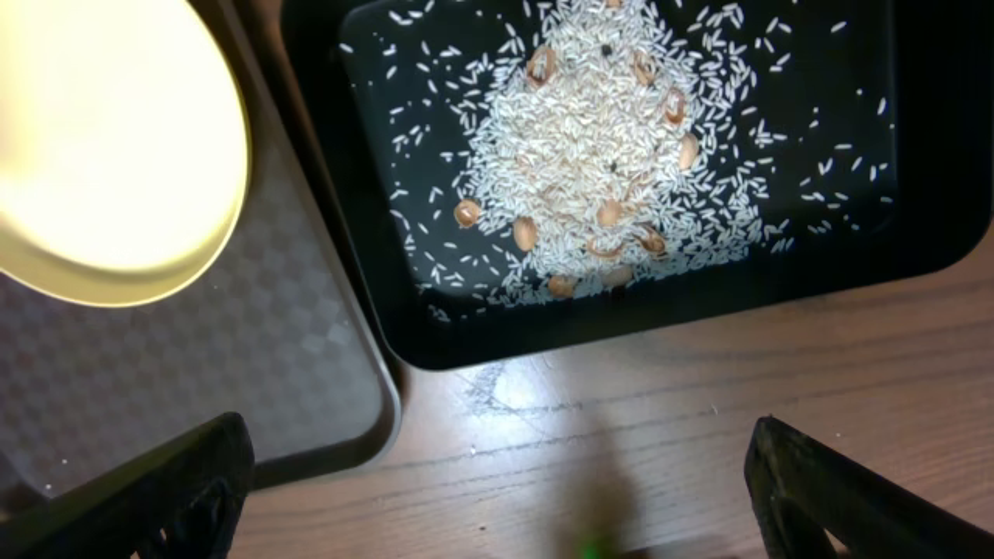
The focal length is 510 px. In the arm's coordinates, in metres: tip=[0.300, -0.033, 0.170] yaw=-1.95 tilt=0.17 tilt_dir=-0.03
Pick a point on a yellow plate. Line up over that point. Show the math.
Yellow plate: at (126, 131)
Where the gripper would land: (513, 253)
Gap right in the picture ~ -0.206 m
Gap up in the picture ~ 0.062 m
Picture right, in the arm's axes = (cos(yaw), sin(yaw)) = (cos(-1.95), sin(-1.95)) = (-0.370, -0.929)
Picture up, in the arm's axes = (-sin(yaw), cos(yaw)) = (0.929, -0.370)
Move = gap right * picture right + gap up * picture up = -0.206 * (-0.370, -0.929) + 0.062 * (0.929, -0.370) = (0.134, 0.168) m
Target = tip + move = (0.300, -0.033) + (0.134, 0.168) = (0.434, 0.135) m
Distance to move = sqrt(0.134**2 + 0.168**2) = 0.215 m
Lined up before moving (within 0.02 m)? 0.215 >= 0.02, so no
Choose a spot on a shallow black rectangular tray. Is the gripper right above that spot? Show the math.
Shallow black rectangular tray: at (929, 72)
Where the gripper would land: (513, 253)
Gap right in the picture ~ 0.179 m
Gap up in the picture ~ 0.088 m
Picture right, in the arm's axes = (cos(yaw), sin(yaw)) = (cos(-1.95), sin(-1.95)) = (-0.370, -0.929)
Picture up, in the arm's axes = (-sin(yaw), cos(yaw)) = (0.929, -0.370)
Move = gap right * picture right + gap up * picture up = 0.179 * (-0.370, -0.929) + 0.088 * (0.929, -0.370) = (0.016, -0.199) m
Target = tip + move = (0.300, -0.033) + (0.016, -0.199) = (0.316, -0.232) m
Distance to move = sqrt(0.016**2 + (-0.199)**2) = 0.200 m
Lined up (within 0.02 m)? 0.200 >= 0.02, so no
